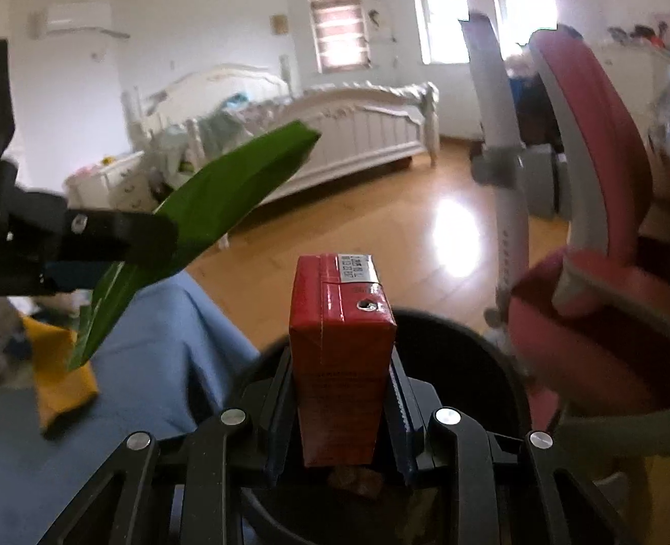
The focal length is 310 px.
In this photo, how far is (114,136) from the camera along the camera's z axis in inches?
91.78

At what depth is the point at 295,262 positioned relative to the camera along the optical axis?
139.2cm

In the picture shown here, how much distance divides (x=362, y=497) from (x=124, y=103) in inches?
141.57

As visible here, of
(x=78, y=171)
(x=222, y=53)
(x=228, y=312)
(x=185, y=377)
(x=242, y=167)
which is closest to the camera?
(x=242, y=167)

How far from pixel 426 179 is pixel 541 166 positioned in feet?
6.427

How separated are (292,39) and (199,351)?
424.8cm

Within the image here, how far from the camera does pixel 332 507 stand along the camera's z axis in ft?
1.182

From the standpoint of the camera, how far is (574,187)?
267mm

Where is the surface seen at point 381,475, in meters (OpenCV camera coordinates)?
(0.070, 0.303, 0.398)

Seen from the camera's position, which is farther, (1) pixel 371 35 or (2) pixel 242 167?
(1) pixel 371 35

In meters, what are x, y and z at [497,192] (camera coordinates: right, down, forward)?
(0.294, -0.148, 0.506)

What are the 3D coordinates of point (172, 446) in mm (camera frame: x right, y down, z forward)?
(-45, 47, 68)

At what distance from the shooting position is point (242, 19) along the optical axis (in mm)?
2712

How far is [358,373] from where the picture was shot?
0.097 metres

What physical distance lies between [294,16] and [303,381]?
4.416 meters

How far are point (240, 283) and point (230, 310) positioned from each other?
0.592ft

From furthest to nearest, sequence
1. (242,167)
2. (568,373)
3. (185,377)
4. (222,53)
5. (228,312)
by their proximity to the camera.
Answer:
(222,53) → (228,312) → (568,373) → (185,377) → (242,167)

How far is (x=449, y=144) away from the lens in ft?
10.214

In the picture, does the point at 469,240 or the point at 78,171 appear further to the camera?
the point at 78,171

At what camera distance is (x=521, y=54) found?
158.8 cm

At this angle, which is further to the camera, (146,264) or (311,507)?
(311,507)

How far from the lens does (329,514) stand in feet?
1.155

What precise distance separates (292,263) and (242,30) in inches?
128.62
